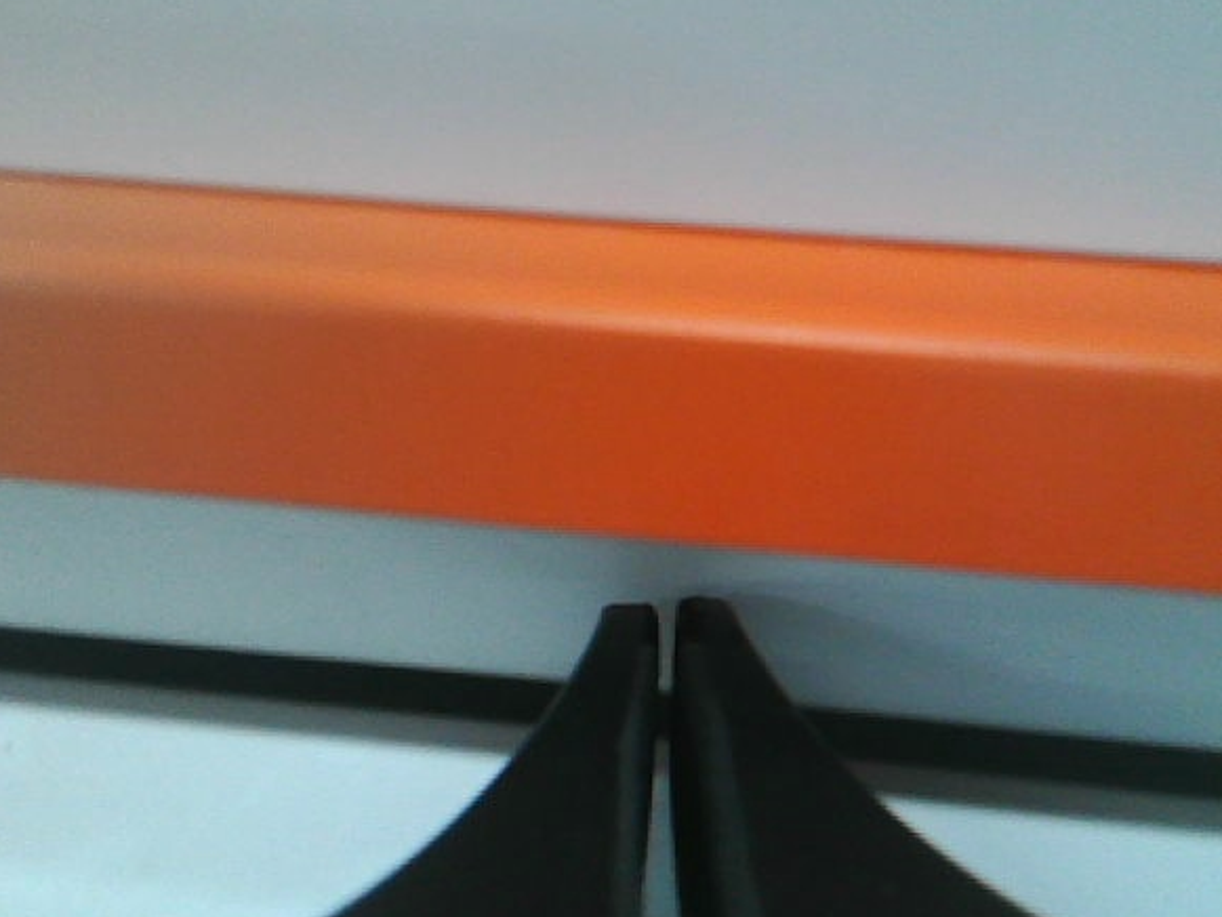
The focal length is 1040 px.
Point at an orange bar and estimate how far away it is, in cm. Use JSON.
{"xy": [905, 402], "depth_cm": 9.6}
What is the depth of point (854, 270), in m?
0.10
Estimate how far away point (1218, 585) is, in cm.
9.0
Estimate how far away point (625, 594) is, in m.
0.12
